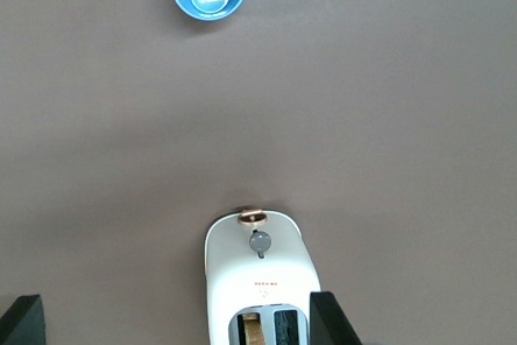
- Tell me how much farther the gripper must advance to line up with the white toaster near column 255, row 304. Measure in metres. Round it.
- 0.30 metres from the fingertips.
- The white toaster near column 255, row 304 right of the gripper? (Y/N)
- Y.
